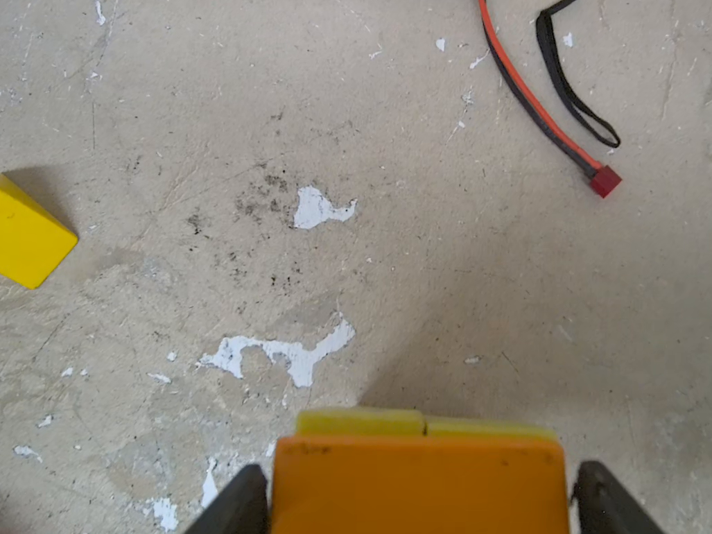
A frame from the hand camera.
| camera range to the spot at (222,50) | 26.3 centimetres |
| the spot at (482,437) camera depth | 9.5 centimetres |
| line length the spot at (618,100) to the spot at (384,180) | 13.2 centimetres |
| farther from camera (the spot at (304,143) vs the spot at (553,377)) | the spot at (304,143) |
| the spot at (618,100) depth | 22.8 centimetres |
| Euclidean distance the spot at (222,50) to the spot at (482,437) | 24.3 centimetres |
